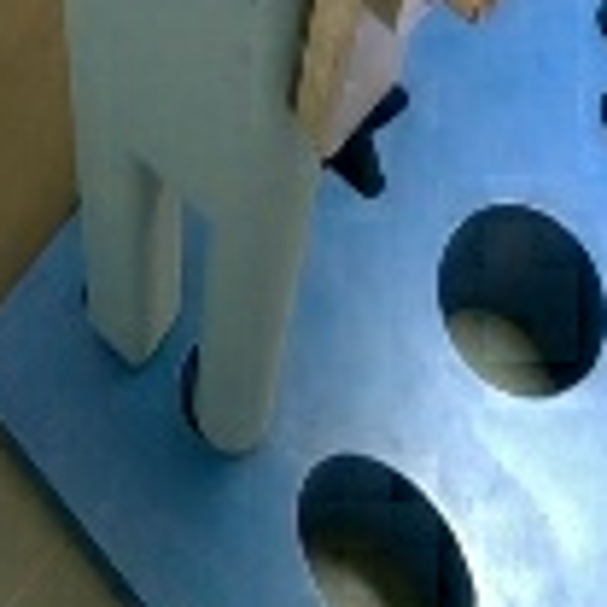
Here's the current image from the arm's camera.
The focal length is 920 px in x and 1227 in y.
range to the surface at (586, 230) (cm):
26.9
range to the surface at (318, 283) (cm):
26.0
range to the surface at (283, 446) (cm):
24.3
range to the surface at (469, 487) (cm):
24.3
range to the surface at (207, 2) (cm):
13.1
